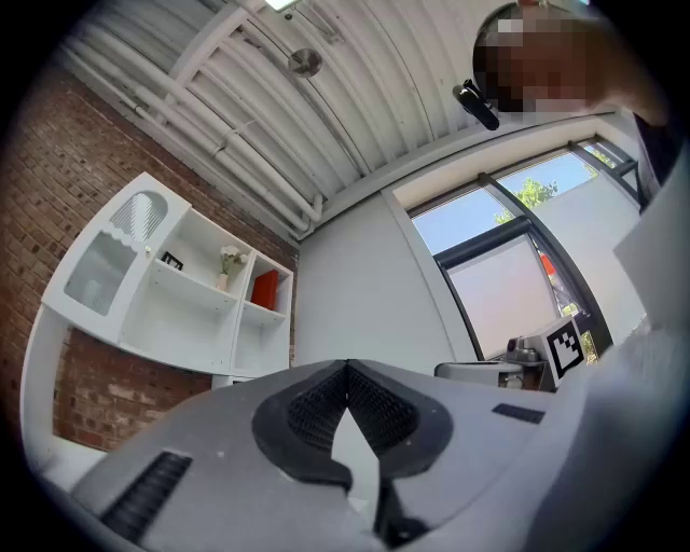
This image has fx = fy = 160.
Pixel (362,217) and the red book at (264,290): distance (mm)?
1130
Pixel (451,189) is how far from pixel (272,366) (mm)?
2221
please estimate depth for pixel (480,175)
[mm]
1304
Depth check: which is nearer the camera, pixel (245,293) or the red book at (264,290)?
pixel (245,293)
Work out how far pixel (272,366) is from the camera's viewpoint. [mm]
788
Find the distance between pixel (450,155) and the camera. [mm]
1273
